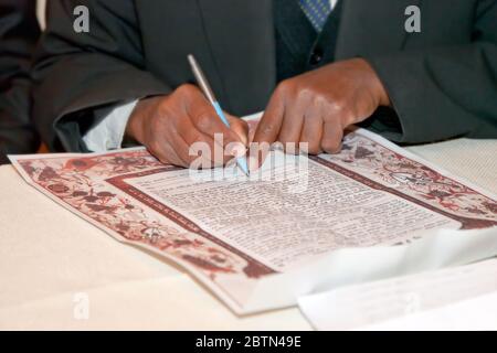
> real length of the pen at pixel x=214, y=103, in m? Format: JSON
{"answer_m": 0.129}
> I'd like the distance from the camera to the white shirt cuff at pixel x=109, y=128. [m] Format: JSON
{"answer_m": 1.059}
